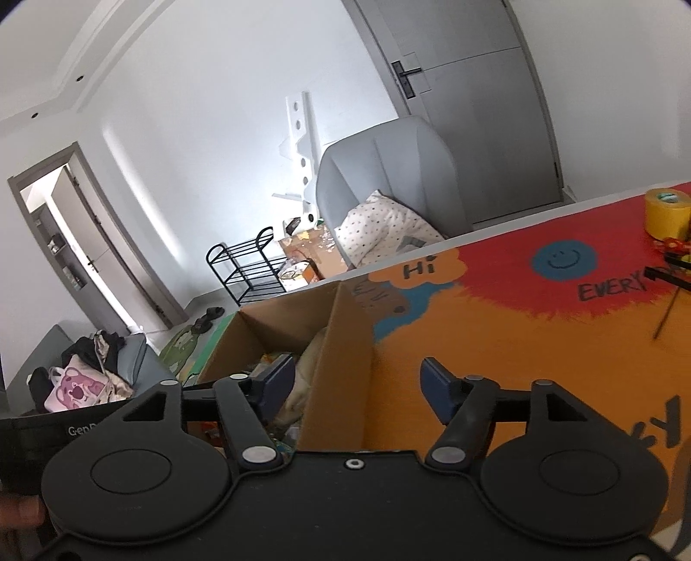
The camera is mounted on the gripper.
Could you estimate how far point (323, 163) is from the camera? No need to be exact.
1.0 m.
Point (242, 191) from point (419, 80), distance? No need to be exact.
1.4 m.
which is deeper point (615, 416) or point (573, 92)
Point (573, 92).
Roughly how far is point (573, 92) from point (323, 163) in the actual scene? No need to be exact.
1.2 m.
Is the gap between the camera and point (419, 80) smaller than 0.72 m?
No.
